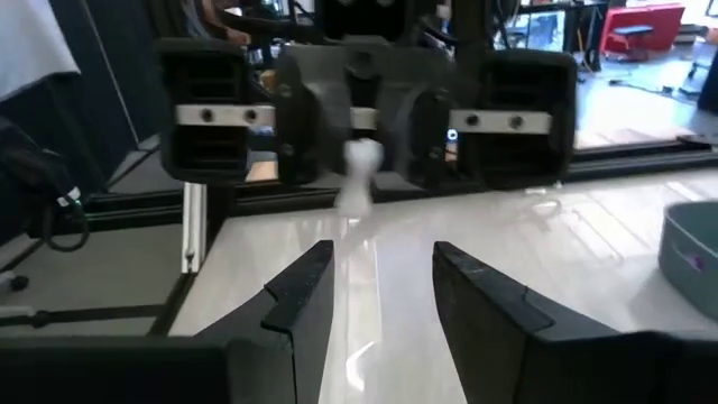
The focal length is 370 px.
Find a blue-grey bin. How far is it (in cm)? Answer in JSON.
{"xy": [689, 240], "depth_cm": 29.7}
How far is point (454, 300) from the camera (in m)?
0.089
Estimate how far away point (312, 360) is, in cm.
7.6
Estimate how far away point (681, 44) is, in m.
3.612
